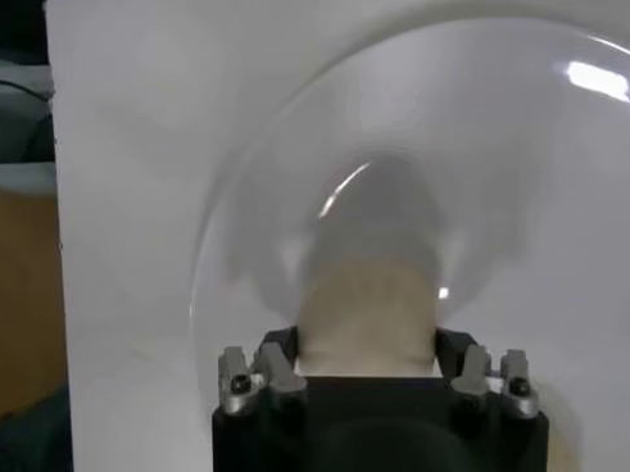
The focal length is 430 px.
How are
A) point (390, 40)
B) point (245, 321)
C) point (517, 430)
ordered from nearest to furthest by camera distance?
point (517, 430) < point (390, 40) < point (245, 321)

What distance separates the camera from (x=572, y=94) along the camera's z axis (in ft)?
0.697

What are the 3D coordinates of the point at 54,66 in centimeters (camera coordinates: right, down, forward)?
(-14.8, -9.7, 25.3)

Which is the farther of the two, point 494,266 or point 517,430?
point 494,266

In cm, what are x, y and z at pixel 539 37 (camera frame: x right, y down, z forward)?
(11.2, -9.9, 20.4)

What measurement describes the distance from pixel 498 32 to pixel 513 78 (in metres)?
0.024

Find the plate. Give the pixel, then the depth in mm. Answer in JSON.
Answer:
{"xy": [547, 193], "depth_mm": 226}

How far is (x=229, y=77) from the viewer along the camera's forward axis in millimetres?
244

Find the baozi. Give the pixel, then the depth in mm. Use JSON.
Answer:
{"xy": [365, 314], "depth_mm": 226}

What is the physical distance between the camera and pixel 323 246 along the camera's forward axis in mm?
235

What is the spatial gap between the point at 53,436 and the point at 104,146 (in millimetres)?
735

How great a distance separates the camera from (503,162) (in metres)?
0.226

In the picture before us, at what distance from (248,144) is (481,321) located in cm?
16.6

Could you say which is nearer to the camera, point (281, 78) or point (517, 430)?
point (517, 430)

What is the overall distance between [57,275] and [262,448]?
110.1 centimetres

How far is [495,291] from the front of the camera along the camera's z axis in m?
0.234

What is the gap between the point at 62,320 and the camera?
1.060m

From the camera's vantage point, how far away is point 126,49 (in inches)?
9.78

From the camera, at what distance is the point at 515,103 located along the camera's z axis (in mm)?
218
